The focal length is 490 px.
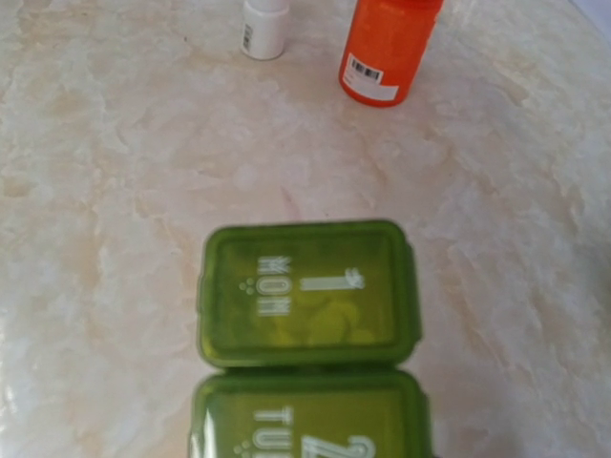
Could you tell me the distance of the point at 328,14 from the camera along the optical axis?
0.40 metres

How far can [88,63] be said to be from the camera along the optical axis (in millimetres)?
323

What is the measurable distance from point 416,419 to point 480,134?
30.2 cm

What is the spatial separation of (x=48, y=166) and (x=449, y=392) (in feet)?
0.84

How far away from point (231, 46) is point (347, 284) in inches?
12.24

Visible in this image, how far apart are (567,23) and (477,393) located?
44.1 cm

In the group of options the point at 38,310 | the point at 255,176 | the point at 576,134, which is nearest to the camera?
the point at 38,310

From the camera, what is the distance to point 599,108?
1.272ft

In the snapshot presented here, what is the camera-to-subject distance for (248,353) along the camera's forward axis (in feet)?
0.28

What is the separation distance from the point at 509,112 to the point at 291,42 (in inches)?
7.06

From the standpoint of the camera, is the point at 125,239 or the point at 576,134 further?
the point at 576,134

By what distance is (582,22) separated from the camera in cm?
48.1

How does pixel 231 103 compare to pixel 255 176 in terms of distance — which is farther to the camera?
pixel 231 103

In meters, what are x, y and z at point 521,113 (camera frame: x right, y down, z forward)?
(0.175, -0.092, 0.361)

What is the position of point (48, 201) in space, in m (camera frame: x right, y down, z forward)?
(-0.142, -0.015, 0.255)

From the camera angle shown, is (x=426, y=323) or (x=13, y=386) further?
(x=426, y=323)

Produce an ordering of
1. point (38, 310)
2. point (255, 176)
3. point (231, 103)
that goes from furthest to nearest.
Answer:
point (231, 103)
point (255, 176)
point (38, 310)

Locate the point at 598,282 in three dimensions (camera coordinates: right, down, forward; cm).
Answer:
(18.9, 3.4, 27.9)

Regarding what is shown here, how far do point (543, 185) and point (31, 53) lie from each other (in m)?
0.38

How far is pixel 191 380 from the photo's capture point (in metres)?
0.21

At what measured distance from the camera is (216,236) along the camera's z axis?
9.4 centimetres

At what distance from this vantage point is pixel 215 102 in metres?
0.32

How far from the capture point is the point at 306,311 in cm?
8.6
